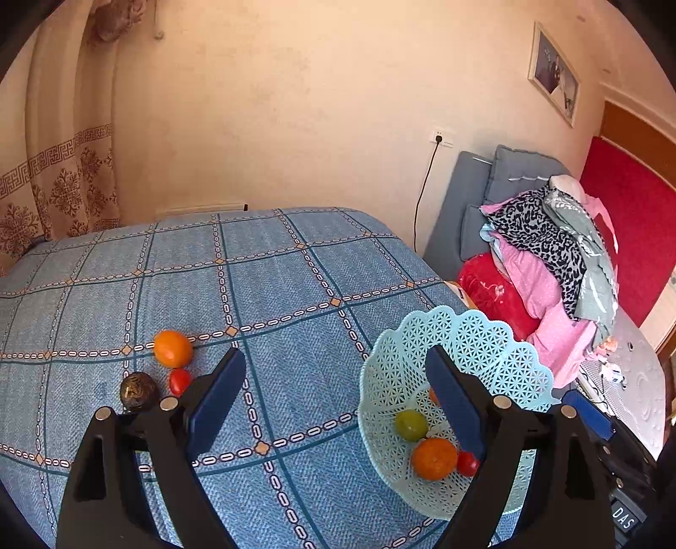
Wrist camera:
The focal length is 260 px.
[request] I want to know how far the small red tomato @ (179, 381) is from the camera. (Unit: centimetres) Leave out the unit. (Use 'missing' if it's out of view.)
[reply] 18.4
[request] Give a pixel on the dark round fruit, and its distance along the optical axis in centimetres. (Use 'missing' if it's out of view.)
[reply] (137, 390), 16.2 centimeters
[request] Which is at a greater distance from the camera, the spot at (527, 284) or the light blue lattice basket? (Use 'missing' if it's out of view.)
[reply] spot at (527, 284)
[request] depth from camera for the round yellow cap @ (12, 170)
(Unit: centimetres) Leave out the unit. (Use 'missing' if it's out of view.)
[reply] missing
